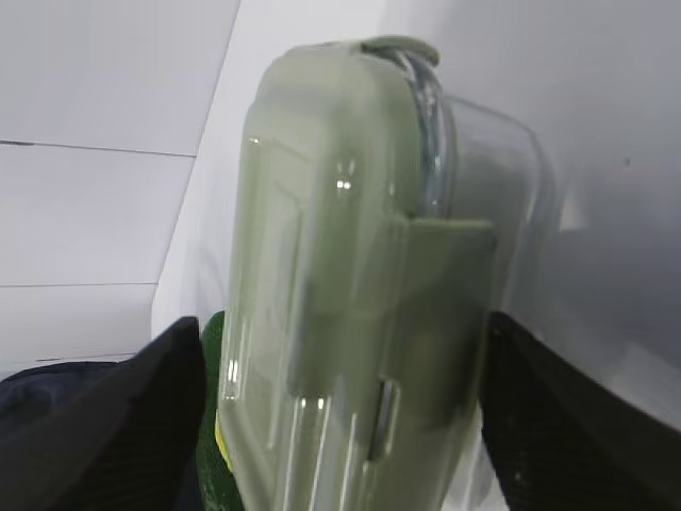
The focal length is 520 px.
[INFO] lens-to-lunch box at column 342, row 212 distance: 9.5cm
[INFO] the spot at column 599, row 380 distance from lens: 11.9cm
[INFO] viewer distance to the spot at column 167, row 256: 82.6cm
